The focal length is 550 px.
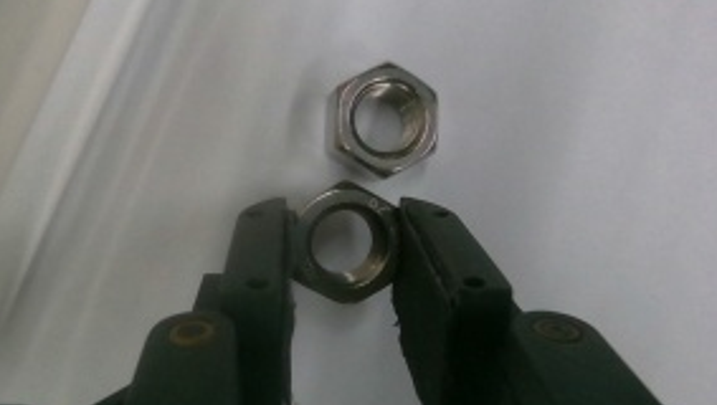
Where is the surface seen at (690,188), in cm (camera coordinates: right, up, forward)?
(7.9, 0.3, 14.2)

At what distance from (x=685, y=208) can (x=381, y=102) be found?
0.260ft

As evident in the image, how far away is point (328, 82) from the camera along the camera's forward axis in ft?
0.395

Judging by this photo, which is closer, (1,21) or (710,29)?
(1,21)

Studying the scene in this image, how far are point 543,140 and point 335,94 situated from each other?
0.050m

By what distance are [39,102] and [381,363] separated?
0.092 metres

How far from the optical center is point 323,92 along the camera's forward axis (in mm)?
120

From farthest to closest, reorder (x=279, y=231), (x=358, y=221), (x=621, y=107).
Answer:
(x=621, y=107) → (x=358, y=221) → (x=279, y=231)

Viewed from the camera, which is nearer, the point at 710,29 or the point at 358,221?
the point at 358,221

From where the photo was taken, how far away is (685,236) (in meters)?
0.142

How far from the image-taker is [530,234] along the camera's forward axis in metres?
0.132

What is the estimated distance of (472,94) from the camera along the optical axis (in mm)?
128

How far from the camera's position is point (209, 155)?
114 millimetres

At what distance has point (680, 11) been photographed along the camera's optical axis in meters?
0.141

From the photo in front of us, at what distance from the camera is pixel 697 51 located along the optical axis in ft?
0.465

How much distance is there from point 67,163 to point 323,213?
0.057 metres

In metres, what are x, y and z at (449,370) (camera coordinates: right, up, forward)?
(0.012, -0.022, 0.074)

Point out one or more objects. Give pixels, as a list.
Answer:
- steel hex nut (343,269)
